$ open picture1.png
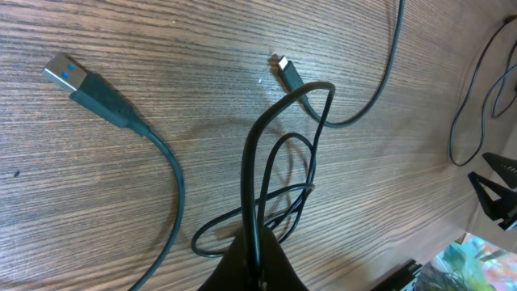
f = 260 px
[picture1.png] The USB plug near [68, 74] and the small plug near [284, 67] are 12.0 cm apart.
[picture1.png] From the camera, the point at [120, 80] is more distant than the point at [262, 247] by 5.4 cm.
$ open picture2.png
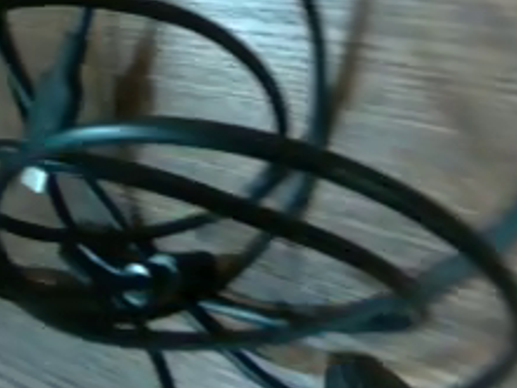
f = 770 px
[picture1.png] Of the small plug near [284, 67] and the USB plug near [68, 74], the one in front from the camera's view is the USB plug.
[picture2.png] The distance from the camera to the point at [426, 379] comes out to 16.6 cm.
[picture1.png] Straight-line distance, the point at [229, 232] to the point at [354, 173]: 15.6 cm.
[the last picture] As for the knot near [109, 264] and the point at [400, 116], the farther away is the knot near [109, 264].
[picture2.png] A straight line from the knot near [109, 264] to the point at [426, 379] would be 8.0 cm long.
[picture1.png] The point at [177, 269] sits 18.8 cm from the camera.
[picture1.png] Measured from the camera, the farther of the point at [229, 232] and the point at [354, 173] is the point at [354, 173].
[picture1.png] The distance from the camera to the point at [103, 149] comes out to 13.4 cm.
